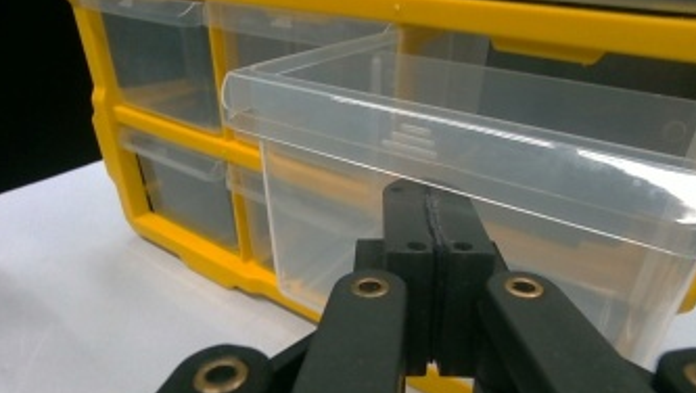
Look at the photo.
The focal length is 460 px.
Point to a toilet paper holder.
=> Not in this picture
Determine the distance from pixel x=24, y=281 to pixel x=147, y=341. Use cm. Digits only.
=> 13.0
Where in the image can you see any drawer?
=> x=525, y=164
